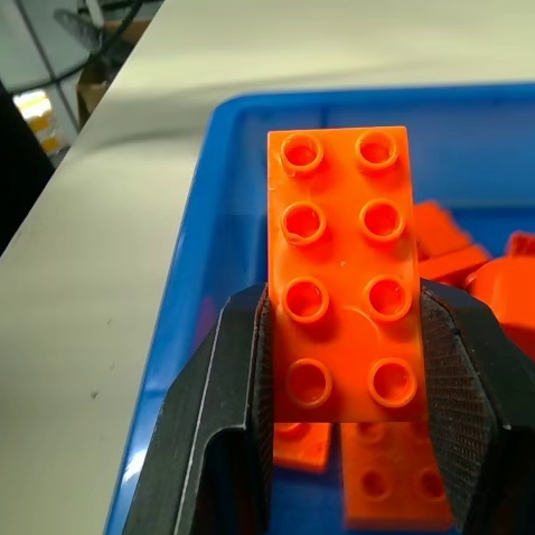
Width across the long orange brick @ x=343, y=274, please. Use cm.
3.0 cm
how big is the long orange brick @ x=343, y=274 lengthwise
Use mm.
61 mm
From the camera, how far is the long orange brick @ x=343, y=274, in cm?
8.9 cm
